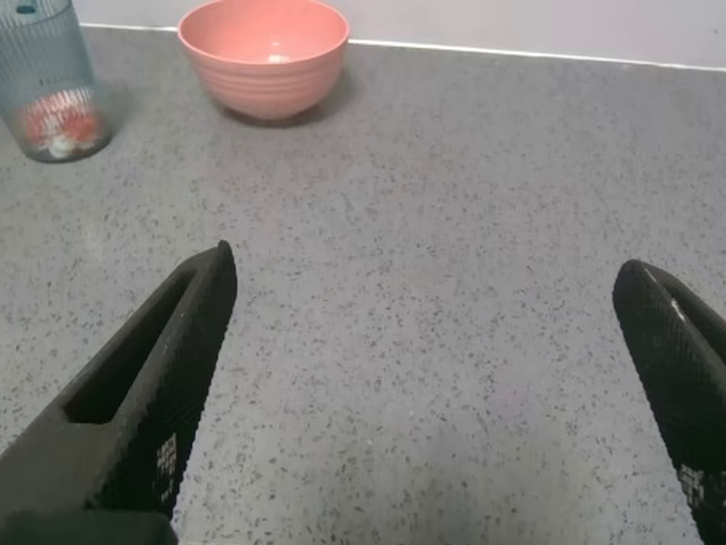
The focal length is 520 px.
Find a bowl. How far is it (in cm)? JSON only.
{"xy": [265, 45], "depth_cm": 51.8}
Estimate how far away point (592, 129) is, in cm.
51.2
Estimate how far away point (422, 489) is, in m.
0.259
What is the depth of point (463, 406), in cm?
29.3
